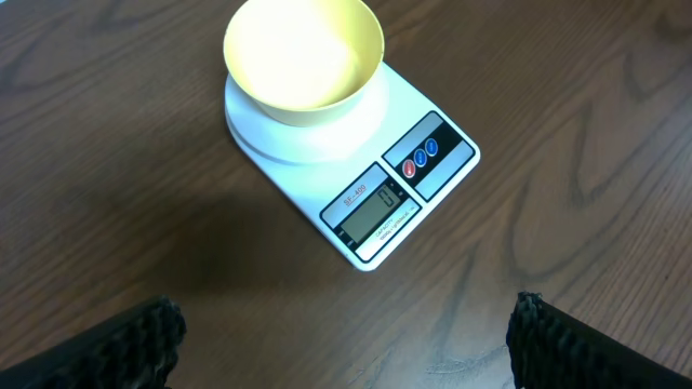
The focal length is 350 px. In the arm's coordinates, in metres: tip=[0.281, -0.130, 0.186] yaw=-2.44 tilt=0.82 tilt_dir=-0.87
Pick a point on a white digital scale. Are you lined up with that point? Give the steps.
White digital scale: pixel (366, 169)
Where the gripper would land, going straight down: (345, 325)
Gap right in the picture ≈ 0.015 m
Gap up in the picture ≈ 0.123 m
Picture right, in the arm's axes = (cos(yaw), sin(yaw)) = (cos(-2.44), sin(-2.44)) = (-0.764, -0.645)
Picture up, in the arm's axes = (-sin(yaw), cos(yaw)) = (0.645, -0.764)
Move = gap right × picture right + gap up × picture up = 0.015 × (-0.764, -0.645) + 0.123 × (0.645, -0.764) = (0.068, -0.104) m
Target = tip + move = (0.281, -0.130) + (0.068, -0.104) = (0.349, -0.234) m
Length of the move = √(0.068² + (-0.104)²) = 0.124 m
Lined up (within 0.02 m)? 0.124 ≥ 0.02, so no
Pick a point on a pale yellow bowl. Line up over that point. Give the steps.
Pale yellow bowl: pixel (304, 44)
Where the gripper would land, going straight down: (345, 325)
Gap right in the picture ≈ -0.039 m
Gap up in the picture ≈ 0.229 m
Picture right, in the arm's axes = (cos(yaw), sin(yaw)) = (cos(-2.44), sin(-2.44)) = (-0.764, -0.645)
Picture up, in the arm's axes = (-sin(yaw), cos(yaw)) = (0.645, -0.764)
Move = gap right × picture right + gap up × picture up = -0.039 × (-0.764, -0.645) + 0.229 × (0.645, -0.764) = (0.178, -0.150) m
Target = tip + move = (0.281, -0.130) + (0.178, -0.150) = (0.459, -0.280) m
Length of the move = √(0.178² + (-0.150)²) = 0.233 m
Lined up before the move (within 0.02 m)? 0.233 ≥ 0.02, so no
